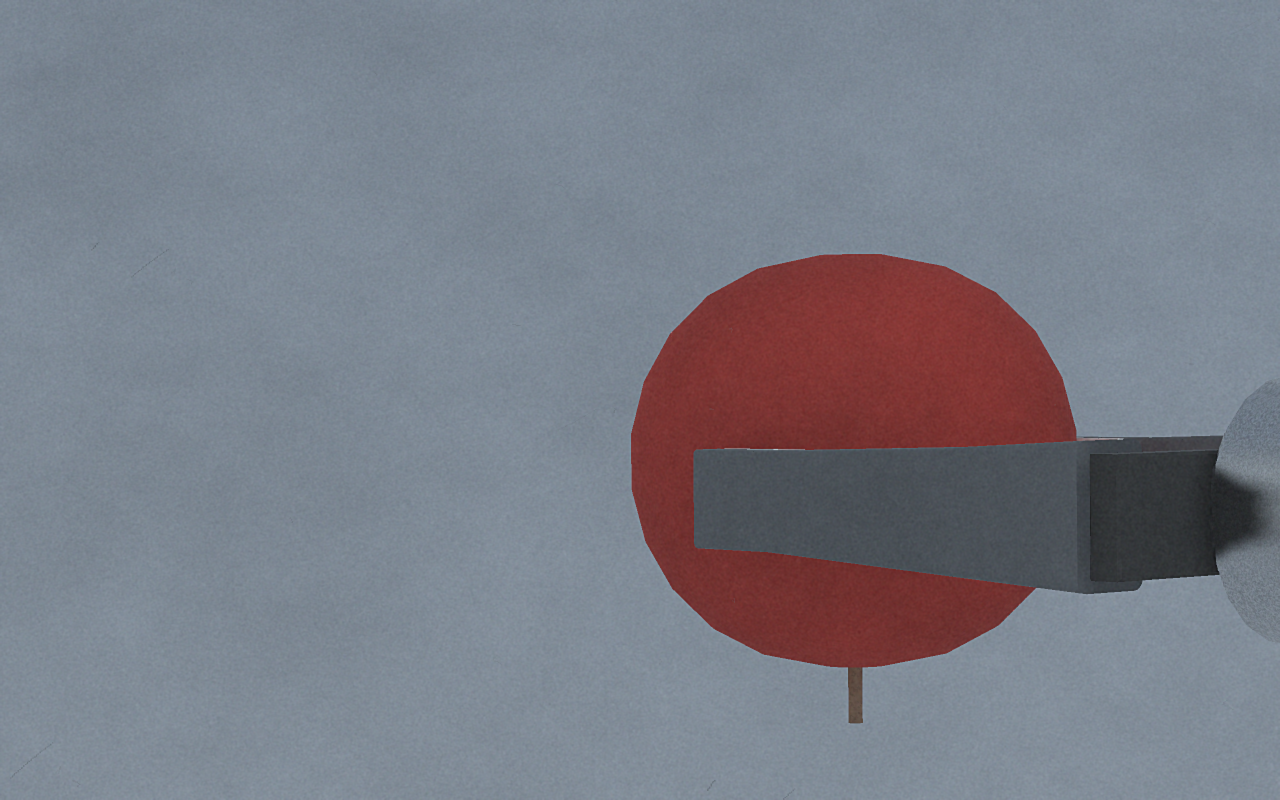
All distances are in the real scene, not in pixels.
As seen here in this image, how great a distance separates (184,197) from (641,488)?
465mm

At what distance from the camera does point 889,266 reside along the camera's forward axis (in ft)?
2.360

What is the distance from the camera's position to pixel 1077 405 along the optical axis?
1.109 m

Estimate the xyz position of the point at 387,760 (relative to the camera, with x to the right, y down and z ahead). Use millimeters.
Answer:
(-61, 88, 1017)

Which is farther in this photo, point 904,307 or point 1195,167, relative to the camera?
point 1195,167

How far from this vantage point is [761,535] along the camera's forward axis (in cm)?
68.2

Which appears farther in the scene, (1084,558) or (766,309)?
(766,309)

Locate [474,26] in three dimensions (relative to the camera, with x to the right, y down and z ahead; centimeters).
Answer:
(-4.8, -10.9, 122.2)

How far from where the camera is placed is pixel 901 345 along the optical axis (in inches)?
27.66

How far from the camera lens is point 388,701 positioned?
3.381 ft

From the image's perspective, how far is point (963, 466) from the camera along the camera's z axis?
2.068 ft

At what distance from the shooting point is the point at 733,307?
718 mm

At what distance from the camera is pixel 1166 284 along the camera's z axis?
1.143 m

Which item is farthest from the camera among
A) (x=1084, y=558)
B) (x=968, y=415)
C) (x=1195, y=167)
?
(x=1195, y=167)

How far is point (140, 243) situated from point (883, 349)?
48.5 centimetres

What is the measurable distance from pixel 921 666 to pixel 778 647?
32.3 centimetres

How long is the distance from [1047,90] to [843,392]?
519 millimetres

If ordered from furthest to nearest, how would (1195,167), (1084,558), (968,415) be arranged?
(1195,167), (968,415), (1084,558)

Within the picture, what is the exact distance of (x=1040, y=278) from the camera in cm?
114.5

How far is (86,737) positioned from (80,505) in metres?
0.080

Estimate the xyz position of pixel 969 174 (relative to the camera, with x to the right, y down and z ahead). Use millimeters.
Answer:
(93, -63, 1176)

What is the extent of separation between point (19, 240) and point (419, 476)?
14.6 centimetres
